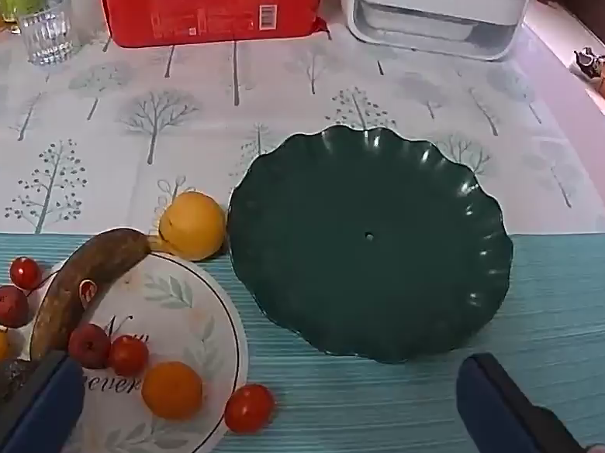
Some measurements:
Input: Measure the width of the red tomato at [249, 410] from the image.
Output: Approximately 32 millimetres.
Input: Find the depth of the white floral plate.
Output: Approximately 288 millimetres.
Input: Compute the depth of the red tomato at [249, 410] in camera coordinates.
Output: Approximately 285 millimetres.
